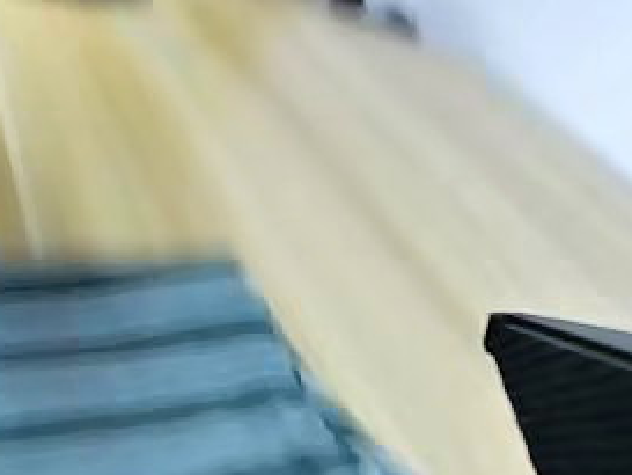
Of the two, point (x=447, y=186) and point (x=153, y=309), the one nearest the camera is point (x=153, y=309).
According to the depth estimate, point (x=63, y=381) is 24.5 cm from the camera.
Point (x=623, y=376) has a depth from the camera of 8.0 cm.
